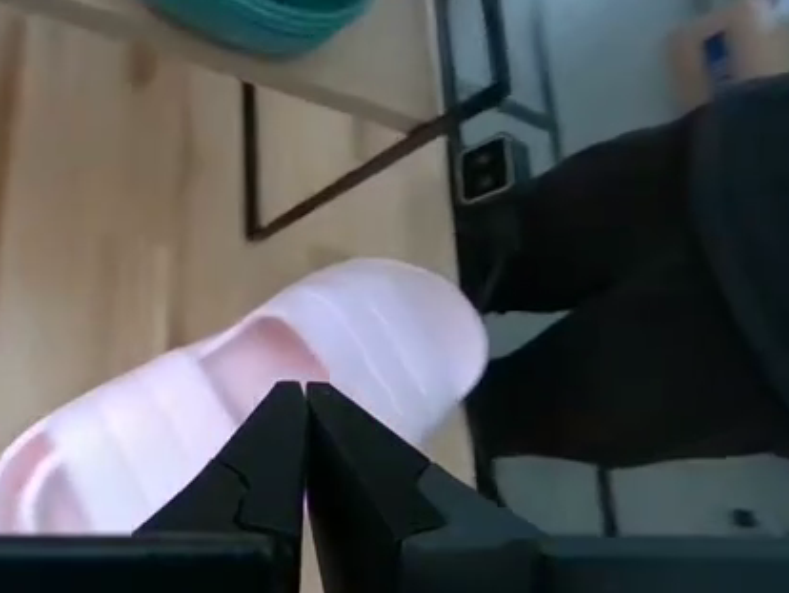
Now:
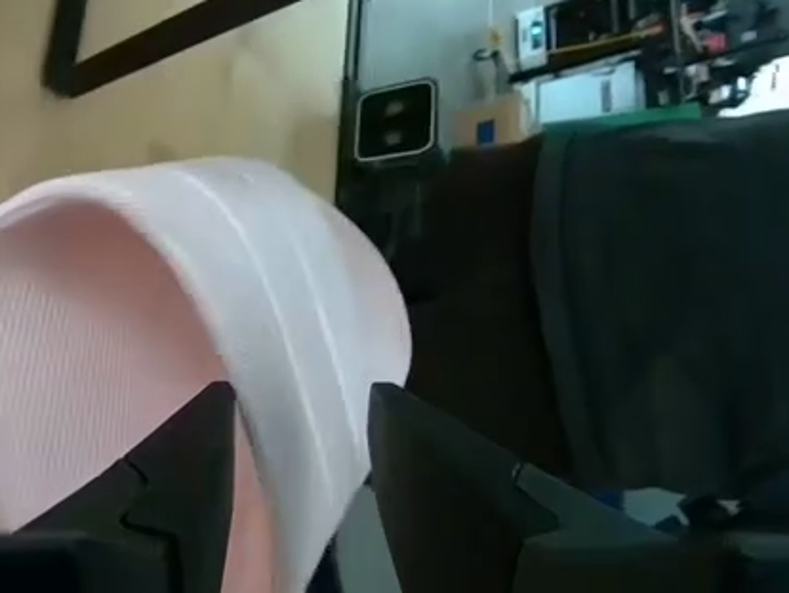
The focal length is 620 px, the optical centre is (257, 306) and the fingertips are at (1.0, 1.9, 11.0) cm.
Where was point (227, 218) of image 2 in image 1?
[331, 309]
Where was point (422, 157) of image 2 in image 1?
[510, 192]
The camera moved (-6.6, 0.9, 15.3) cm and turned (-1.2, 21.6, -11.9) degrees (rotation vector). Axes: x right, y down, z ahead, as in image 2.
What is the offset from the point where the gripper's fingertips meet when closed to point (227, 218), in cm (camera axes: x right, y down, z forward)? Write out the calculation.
Same point in image 1: (331, 309)
Lens distortion: small
With the camera's turn undone = (331, 309) rotated by (1.2, -21.6, 11.9) degrees = (94, 287)
Shift in x = 94 - 227 = -133 px
Pixels from centre = 94 - 257 = -163 px
Depth = (focal length * move right - pixels from centre * move ahead) / shift = (620 * (-6.6) - (-163) * 15.3) / (-133) = (-4092 - (-2493.9)) / (-133) = -1598.1 / (-133) = 12.0 cm
Right of the camera = (x - centre x) * depth / focal length = (227 - 257) * 12.0 / 620 = -0.6 cm
Down from the camera = (y - centre y) * depth / focal length = (218 - 306) * 12.0 / 620 = -1.7 cm
Offset = (right, down, depth) - fingertips = (-0.6, -1.7, 12.0) - (1.0, 1.9, 11.0) = (-1.6, -3.6, 1.0) cm
Between the fingers? no
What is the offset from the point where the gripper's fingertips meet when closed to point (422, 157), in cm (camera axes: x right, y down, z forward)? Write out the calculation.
Same point in image 1: (510, 192)
Lens distortion: small
With the camera's turn undone = (510, 192) rotated by (1.2, -21.6, 11.9) degrees = (283, 215)
Shift in x = 283 - 422 = -139 px
Pixels from centre = 283 - 257 = 26 px
Depth = (focal length * move right - pixels from centre * move ahead) / shift = (620 * (-6.6) - 26 * 15.3) / (-139) = (-4092 - 397.8) / (-139) = -4489.8 / (-139) = 32.3 cm
Right of the camera = (x - centre x) * depth / focal length = (422 - 257) * 32.3 / 620 = 8.6 cm
Down from the camera = (y - centre y) * depth / focal length = (157 - 306) * 32.3 / 620 = -7.8 cm
Offset = (right, down, depth) - fingertips = (8.6, -7.8, 32.3) - (1.0, 1.9, 11.0) = (7.6, -9.7, 21.3) cm
Between the fingers? no
